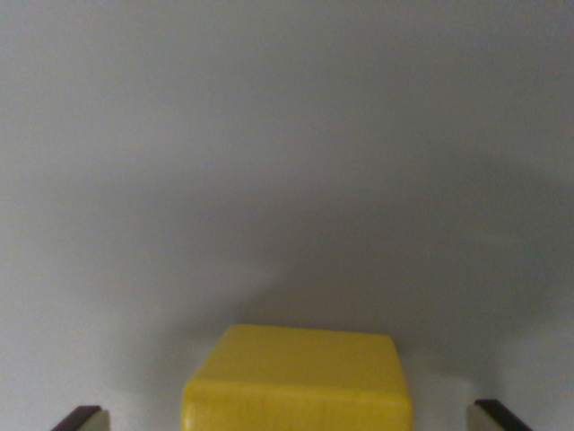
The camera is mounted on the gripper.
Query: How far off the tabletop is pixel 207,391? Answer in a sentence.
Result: It's 0.036 meters up.
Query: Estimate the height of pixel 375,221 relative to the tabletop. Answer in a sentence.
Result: Its height is 0.000 meters.
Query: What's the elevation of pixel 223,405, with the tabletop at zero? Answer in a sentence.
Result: It's 0.036 meters up.
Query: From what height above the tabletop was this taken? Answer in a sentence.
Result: It's 0.145 meters up.
